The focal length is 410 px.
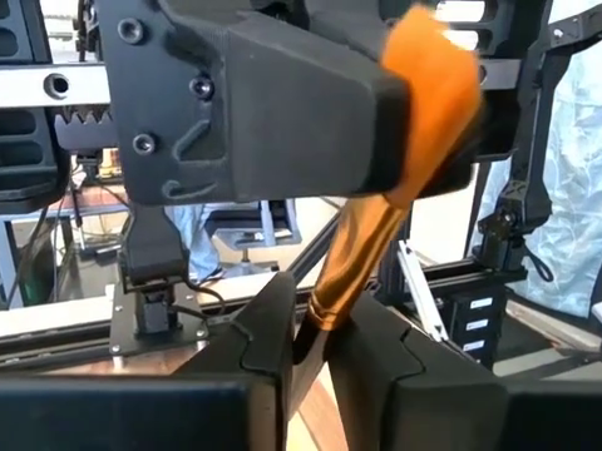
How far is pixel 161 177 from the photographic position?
0.099 metres

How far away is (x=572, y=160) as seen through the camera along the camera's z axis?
6.353ft

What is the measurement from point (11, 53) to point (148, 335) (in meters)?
0.481

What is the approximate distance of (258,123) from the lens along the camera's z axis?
0.063m

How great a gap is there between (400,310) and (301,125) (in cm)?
62.9

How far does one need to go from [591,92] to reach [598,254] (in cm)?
72.5

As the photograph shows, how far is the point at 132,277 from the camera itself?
483mm

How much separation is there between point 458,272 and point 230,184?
2.384 ft

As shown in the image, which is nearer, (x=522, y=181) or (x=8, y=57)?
(x=8, y=57)

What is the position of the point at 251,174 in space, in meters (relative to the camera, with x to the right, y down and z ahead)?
(-0.009, -0.009, 0.070)

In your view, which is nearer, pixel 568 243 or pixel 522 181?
pixel 522 181

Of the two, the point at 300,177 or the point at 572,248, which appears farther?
the point at 572,248

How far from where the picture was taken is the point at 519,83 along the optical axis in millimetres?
138

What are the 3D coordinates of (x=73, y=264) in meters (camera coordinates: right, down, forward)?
(-1.338, 0.232, 2.284)

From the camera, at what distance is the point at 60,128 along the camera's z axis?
0.358ft

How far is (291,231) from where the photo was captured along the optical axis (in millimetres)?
2323

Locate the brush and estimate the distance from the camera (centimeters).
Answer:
[326,307], 8.2 centimeters

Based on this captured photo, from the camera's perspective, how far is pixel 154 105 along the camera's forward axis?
9.3cm
